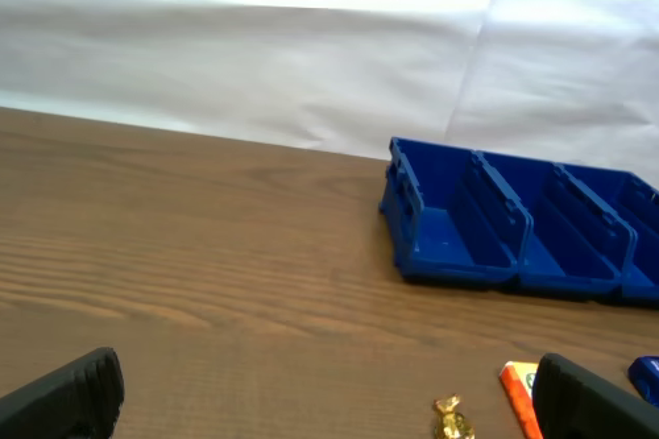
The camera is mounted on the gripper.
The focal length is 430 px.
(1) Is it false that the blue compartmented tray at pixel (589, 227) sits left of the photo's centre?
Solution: Yes.
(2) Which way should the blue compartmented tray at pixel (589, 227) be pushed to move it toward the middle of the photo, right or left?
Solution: Left.
